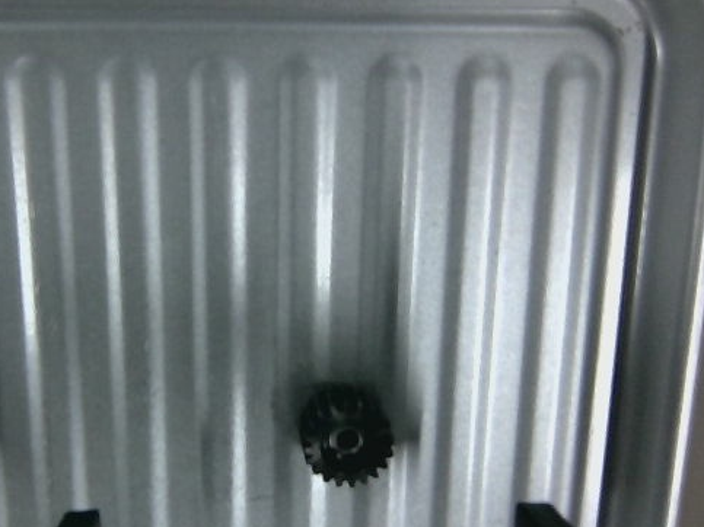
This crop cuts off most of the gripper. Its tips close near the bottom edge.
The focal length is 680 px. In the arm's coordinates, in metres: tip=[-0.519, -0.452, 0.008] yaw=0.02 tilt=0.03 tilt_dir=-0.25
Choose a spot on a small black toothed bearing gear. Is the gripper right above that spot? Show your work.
Small black toothed bearing gear: at (346, 437)
Spot straight below the gripper: (299, 502)
Gap right in the image ≈ 0.009 m
Gap up in the image ≈ 0.021 m
Image right, in the arm's axes = (cos(yaw), sin(yaw)) = (cos(0.02), sin(0.02)) = (1.000, 0.020)
Image up, in the arm's axes = (-sin(yaw), cos(yaw)) = (-0.020, 1.000)
Move = gap right * image right + gap up * image up = 0.009 * (1.000, 0.020) + 0.021 * (-0.020, 1.000) = (0.009, 0.021) m
Goal = tip + move = (-0.519, -0.452) + (0.009, 0.021) = (-0.510, -0.431) m
Length of the move = sqrt(0.009^2 + 0.021^2) = 0.023 m
Lined up (within 0.02 m)? 0.023 >= 0.02, so no
